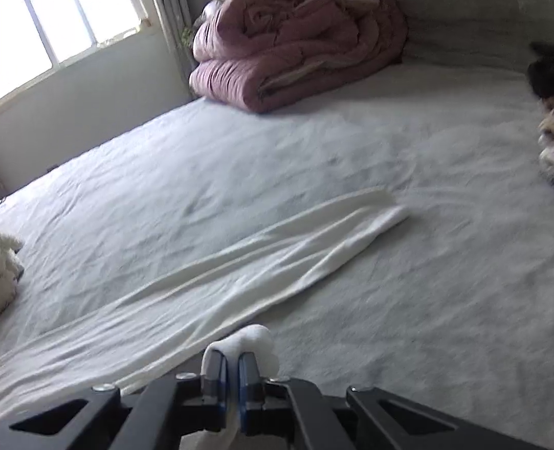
Find the distance between the spot at 60,23 and the camera. Tell me briefly. 2.02 m from the camera.
What distance separates the spot at 15,42 from the spot at 11,134? Tell me briefly. Somewhere around 0.67 m.
Depth estimate for the spot at 248,151, please. Tell me briefly. Looks like 0.62 m.
For my depth test, please say which of the spot at 101,33 and the spot at 67,432 is the farther object. Answer in a sentence. It's the spot at 101,33.
Who's closer to the camera, the spot at 11,134 or the spot at 220,212? Answer in a sentence. It looks like the spot at 220,212 is nearer.
What's the straight distance from the spot at 220,212 over to the spot at 67,432? Answer in a sentence. I get 0.40 m.
